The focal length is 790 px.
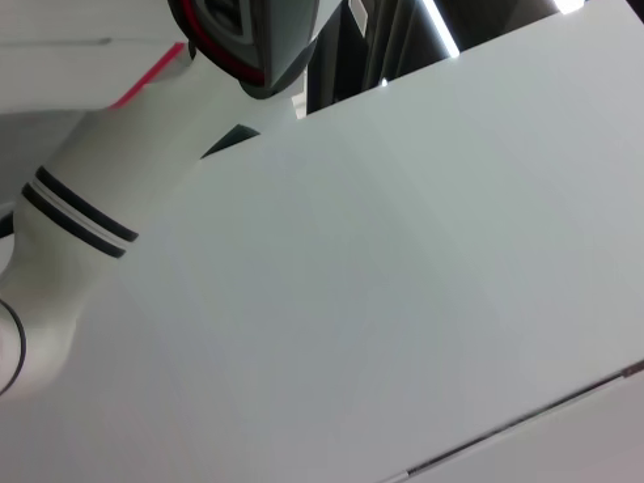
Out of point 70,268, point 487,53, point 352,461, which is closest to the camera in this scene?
point 70,268

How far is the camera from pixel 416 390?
0.768 metres

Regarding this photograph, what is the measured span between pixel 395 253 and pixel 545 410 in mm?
209

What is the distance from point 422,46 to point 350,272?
5.204 meters

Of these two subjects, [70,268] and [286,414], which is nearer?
[70,268]

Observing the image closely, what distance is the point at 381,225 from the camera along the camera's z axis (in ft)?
2.713

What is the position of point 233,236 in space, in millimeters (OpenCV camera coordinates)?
(-92, -5, 822)

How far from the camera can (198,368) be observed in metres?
0.776

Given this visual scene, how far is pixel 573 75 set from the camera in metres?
0.888

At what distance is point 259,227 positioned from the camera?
32.52 inches

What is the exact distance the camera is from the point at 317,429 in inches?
29.73

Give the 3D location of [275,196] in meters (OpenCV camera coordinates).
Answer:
(-0.049, -0.047, 0.838)

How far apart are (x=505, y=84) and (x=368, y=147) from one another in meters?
0.175

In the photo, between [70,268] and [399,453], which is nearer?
[70,268]

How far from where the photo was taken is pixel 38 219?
1.525 ft

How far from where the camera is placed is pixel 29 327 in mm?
474

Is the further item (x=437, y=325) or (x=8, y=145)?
(x=8, y=145)

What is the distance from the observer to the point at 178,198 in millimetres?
835

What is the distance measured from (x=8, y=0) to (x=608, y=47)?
770mm

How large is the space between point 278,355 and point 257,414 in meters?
0.059

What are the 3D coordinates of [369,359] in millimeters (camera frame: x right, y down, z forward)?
(47, 115, 778)

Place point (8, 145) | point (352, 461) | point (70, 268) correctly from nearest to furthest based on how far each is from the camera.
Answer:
point (70, 268) < point (352, 461) < point (8, 145)

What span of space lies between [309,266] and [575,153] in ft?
1.031
